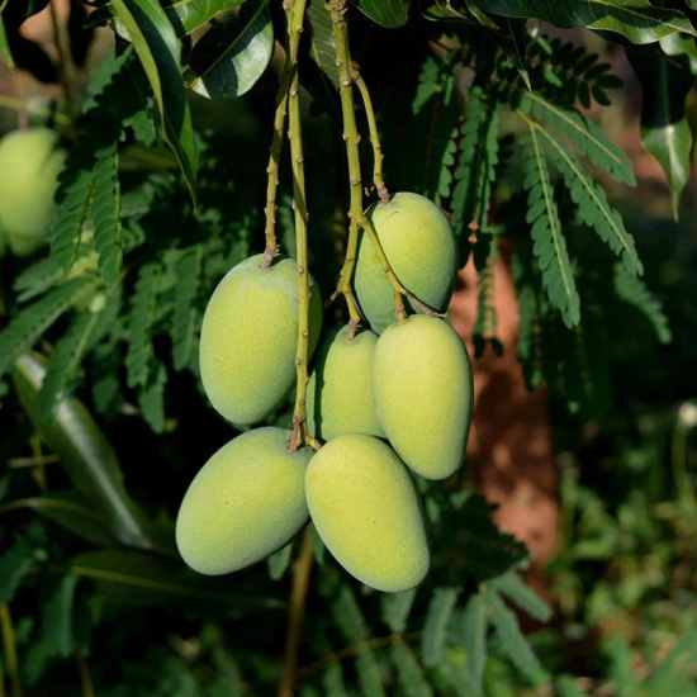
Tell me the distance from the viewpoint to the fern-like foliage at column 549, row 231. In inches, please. approx. 37 in
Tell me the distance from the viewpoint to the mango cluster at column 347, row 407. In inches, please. approx. 32 in
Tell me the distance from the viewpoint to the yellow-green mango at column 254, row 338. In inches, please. approx. 31 in
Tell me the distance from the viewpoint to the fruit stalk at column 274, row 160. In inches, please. approx. 30 in
